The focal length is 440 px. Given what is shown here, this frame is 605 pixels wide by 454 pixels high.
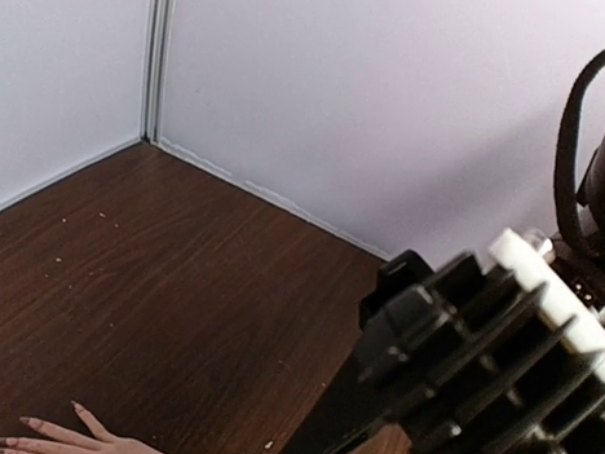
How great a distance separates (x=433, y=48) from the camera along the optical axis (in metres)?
0.56

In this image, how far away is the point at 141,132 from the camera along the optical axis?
844mm

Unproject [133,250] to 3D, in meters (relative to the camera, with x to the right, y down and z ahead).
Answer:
(-0.231, 0.031, 0.567)

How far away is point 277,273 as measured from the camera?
597 millimetres

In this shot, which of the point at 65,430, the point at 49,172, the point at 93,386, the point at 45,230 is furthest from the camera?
the point at 49,172

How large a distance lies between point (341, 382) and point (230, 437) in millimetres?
323

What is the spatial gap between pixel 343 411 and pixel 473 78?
55.2 cm

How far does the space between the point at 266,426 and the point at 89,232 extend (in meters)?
0.37

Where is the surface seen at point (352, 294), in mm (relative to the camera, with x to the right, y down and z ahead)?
(70, 93, 599)

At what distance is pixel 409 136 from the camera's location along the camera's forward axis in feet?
2.06

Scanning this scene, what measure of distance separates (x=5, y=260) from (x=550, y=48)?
0.77 metres

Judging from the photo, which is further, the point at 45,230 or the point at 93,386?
the point at 45,230

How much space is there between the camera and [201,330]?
1.598 ft

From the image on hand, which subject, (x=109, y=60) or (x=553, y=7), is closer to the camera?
(x=553, y=7)

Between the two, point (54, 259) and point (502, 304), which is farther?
point (54, 259)

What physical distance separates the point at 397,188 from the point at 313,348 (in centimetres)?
29.6

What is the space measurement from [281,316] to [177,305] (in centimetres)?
12.9

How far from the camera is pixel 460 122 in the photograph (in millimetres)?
583

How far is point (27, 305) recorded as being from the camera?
1.454 feet

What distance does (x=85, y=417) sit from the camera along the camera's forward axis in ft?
1.15

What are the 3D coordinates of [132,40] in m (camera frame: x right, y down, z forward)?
(-0.306, -0.344, 0.707)

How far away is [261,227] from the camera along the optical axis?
2.210 feet

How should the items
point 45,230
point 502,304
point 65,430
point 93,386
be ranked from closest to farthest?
point 502,304 → point 65,430 → point 93,386 → point 45,230
